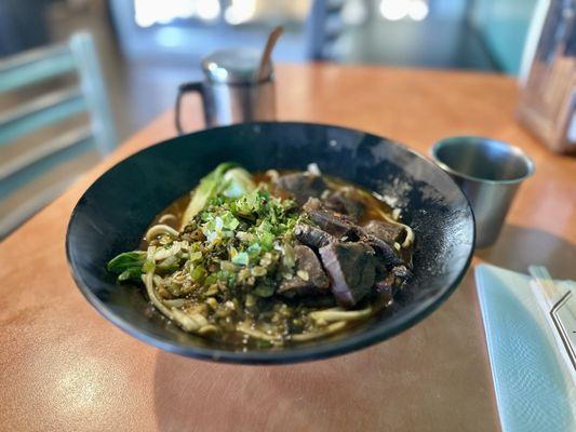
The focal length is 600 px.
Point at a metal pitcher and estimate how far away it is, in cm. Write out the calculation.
Position in the image: (231, 89)
Opposite edges: (176, 106), (272, 77)
Apparent span = sqrt((272 - 176)^2 + (106 - 77)^2) = 100 px
Actual span: about 8.1 cm
Distance from the camera = focal length * actual span / apparent span = 600 * 8.1 / 100 = 48.6 cm
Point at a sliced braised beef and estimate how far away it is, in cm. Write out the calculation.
Position in the image: (349, 270)
Opposite edges: (343, 243), (357, 302)
Apparent span = sqrt((357 - 343)^2 + (302 - 243)^2) = 61 px
Actual span: about 3.2 cm
Distance from the camera = focal length * actual span / apparent span = 600 * 3.2 / 61 = 31.5 cm
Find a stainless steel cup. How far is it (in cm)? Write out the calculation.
Position in the image: (484, 178)
Opposite edges: (467, 136), (503, 224)
Apparent span = sqrt((503 - 467)^2 + (224 - 136)^2) = 95 px
Actual span: about 6.7 cm
Distance from the camera = focal length * actual span / apparent span = 600 * 6.7 / 95 = 42.3 cm
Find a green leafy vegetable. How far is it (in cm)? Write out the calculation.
Position in the image: (218, 186)
Opposite edges: (182, 220), (246, 171)
Apparent span = sqrt((246 - 182)^2 + (220 - 171)^2) = 81 px
Actual span: about 5.5 cm
Distance from the camera = focal length * actual span / apparent span = 600 * 5.5 / 81 = 40.7 cm
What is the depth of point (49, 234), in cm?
42.6
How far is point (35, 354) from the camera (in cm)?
34.1
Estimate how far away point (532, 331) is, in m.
0.344
